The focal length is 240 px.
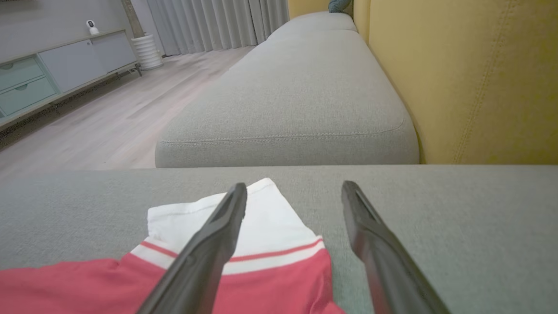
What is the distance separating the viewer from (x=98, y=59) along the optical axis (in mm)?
2339

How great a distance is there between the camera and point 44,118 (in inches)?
80.80

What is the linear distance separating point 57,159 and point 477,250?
179.4 cm

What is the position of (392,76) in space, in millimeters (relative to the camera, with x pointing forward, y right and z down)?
(674, 325, -231)

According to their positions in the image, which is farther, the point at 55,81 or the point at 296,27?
the point at 55,81

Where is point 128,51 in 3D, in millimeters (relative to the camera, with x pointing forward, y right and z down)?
(2687, -1637, -1146)

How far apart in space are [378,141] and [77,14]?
127.83 inches

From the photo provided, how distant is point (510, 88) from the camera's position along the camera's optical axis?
27.8 cm

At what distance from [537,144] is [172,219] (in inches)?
18.10

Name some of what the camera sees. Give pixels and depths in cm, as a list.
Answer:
- white sleeve (271, 223): 20.8 cm

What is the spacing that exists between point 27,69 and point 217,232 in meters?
2.589

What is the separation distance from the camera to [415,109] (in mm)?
474

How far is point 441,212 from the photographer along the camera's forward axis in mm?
194

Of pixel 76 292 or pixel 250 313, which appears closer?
pixel 250 313

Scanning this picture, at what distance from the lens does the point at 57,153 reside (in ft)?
4.563

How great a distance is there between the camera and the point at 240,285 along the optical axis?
0.161 m

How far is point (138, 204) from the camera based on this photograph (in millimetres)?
272

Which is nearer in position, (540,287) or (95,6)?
(540,287)
